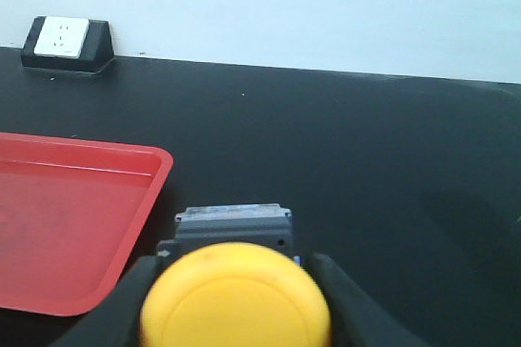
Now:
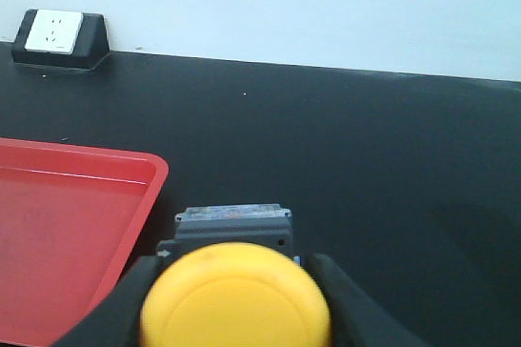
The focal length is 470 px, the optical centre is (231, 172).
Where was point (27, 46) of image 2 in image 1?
[36, 51]
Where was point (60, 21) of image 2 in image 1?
[67, 27]
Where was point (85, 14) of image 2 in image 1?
[91, 21]
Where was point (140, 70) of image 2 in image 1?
[143, 73]
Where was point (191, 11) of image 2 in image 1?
[192, 18]
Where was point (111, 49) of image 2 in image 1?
[116, 53]
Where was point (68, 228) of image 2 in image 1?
[79, 215]
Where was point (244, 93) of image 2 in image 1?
[242, 94]
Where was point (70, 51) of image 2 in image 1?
[77, 56]
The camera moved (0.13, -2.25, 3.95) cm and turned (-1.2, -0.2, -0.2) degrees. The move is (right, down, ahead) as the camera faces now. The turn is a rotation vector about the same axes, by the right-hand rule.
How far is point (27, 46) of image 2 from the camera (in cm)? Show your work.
Same point in image 1: (36, 51)
Lens distortion: small
Corrected for the turn = (36, 51) rotated by (1.2, 0.2, 0.2) degrees = (37, 40)
Parallax in x = 37 - 27 = 10 px
Pixels from centre = 37 - 231 = -194 px
Depth = (focal length × move right - pixels from centre × move ahead) / parallax = (470 × 0.13 - (-194) × 3.95) / 10 = (61.1 - (-766.3)) / 10 = 827.4 / 10 = 82.7 cm
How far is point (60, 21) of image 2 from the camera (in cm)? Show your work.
Same point in image 1: (67, 27)
Lens distortion: small
Corrected for the turn = (67, 27) rotated by (1.2, 0.2, 0.2) degrees = (68, 16)
Parallax in x = 68 - 60 = 8 px, too small to triangulate
Estimated depth ≈ 84.8 cm
